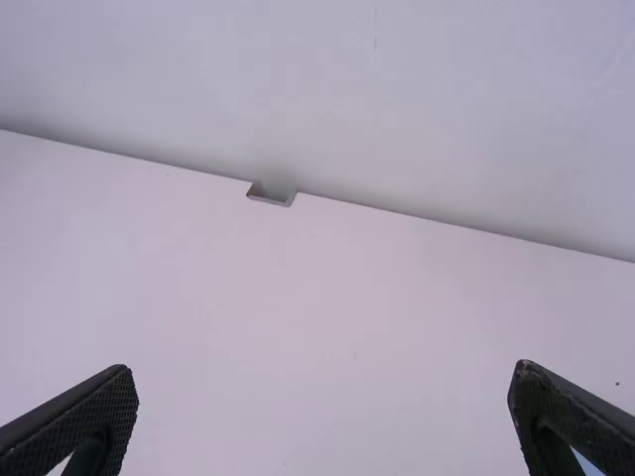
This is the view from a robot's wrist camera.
pixel column 620, row 208 depth estimate (m): 0.429
est. distance pixel column 246, row 412 to pixel column 76, row 37 (m): 0.491
pixel column 147, row 458 vs pixel column 342, row 96 closest: pixel column 147, row 458
distance from camera to pixel column 186, row 350 (m): 0.388
viewer distance to pixel column 246, row 412 (m): 0.351
